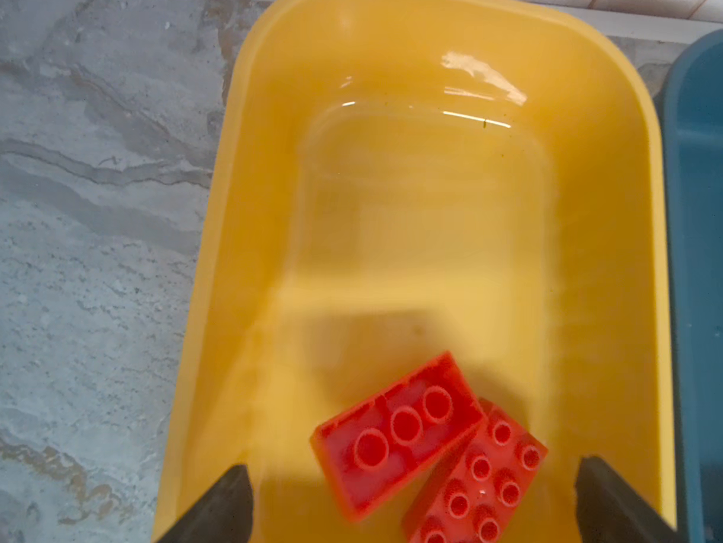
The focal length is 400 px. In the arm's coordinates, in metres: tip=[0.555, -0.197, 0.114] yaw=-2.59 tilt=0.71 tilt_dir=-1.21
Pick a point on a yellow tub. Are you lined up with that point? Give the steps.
Yellow tub: at (226, 233)
Where the gripper would land if lowered vertically: (390, 425)
Gap right in the picture ≈ -0.058 m
Gap up in the picture ≈ 0.063 m
Picture right, in the arm's axes = (cos(yaw), sin(yaw)) = (cos(-2.59), sin(-2.59)) = (-0.852, -0.524)
Picture up, in the arm's axes = (-sin(yaw), cos(yaw)) = (0.524, -0.852)
Move = gap right × picture right + gap up × picture up = -0.058 × (-0.852, -0.524) + 0.063 × (0.524, -0.852) = (0.082, -0.023) m
New position = tip + move = (0.555, -0.197) + (0.082, -0.023) = (0.637, -0.220) m
Length of the move = √(0.082² + (-0.023)²) = 0.085 m
Lined up (within 0.02 m)? 0.085 ≥ 0.02, so no
